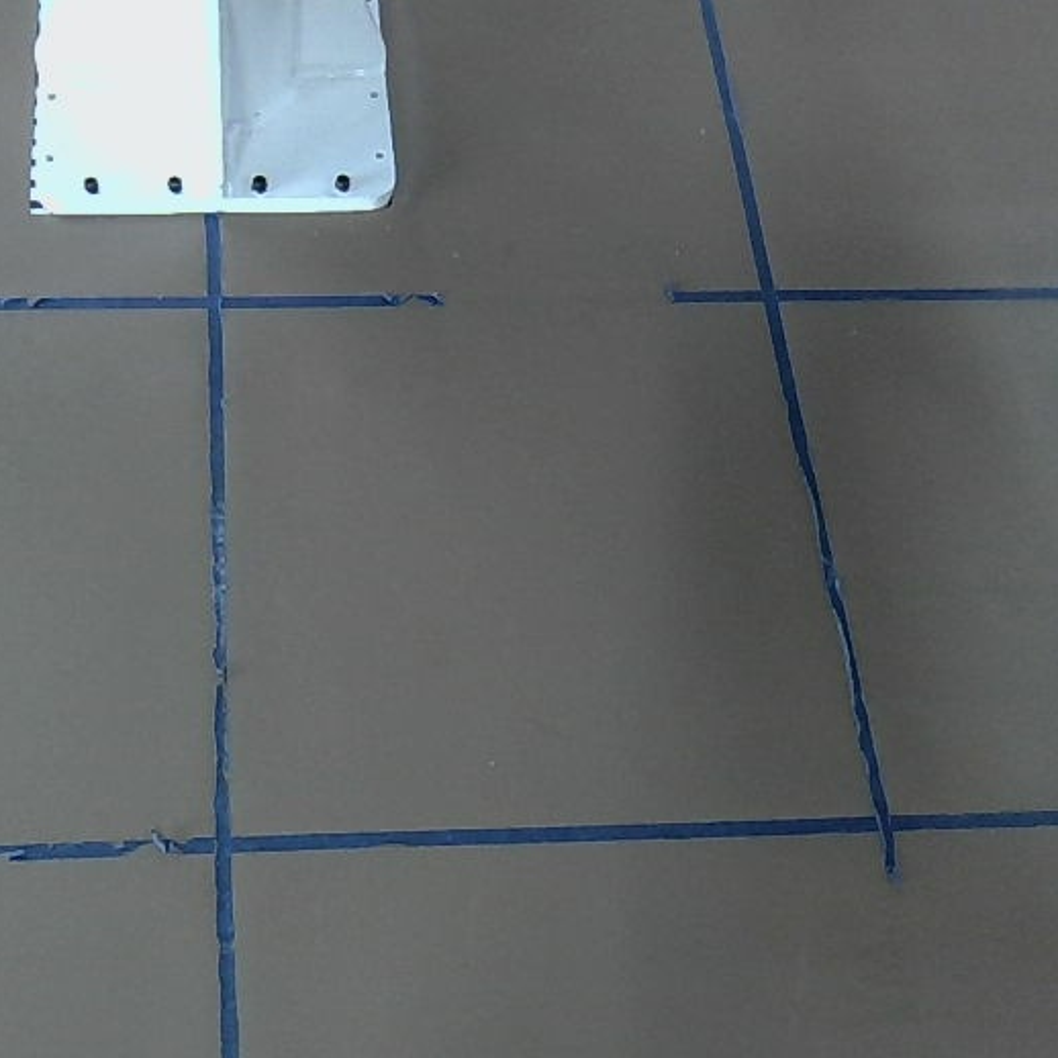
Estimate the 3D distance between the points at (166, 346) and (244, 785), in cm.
32.5
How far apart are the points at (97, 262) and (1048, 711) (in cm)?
70.5
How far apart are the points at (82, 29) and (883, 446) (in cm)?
64.5
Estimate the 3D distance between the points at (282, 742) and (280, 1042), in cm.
18.0
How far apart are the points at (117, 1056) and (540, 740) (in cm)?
31.5
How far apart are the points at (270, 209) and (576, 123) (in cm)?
25.2
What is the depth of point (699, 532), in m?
0.937
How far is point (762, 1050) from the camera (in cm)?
80.2
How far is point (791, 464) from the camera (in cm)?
96.3
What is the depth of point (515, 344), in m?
0.997
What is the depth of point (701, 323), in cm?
101.1
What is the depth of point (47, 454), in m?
0.938
